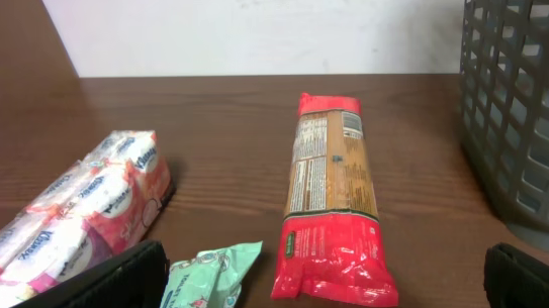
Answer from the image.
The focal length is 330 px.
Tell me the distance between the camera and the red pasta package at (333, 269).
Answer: Around 244 mm.
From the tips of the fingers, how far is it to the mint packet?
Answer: Around 155 mm.
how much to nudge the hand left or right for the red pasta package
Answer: Right: 7 mm.
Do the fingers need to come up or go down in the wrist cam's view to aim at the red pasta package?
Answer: Down.
